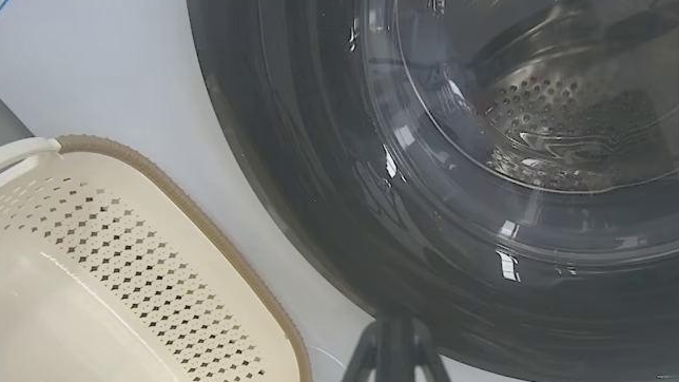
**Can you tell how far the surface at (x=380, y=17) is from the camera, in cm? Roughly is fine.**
Roughly 34 cm from the viewpoint.

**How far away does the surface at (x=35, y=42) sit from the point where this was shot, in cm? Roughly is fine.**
Somewhere near 42 cm.

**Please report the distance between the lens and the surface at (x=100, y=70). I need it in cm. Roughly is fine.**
Estimated at 41 cm.

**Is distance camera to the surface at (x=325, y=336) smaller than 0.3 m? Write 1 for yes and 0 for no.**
0

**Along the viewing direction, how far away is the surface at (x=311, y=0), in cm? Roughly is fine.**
31 cm or so.

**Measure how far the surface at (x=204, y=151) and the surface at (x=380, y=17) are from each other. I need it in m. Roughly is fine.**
Roughly 0.17 m in a straight line.

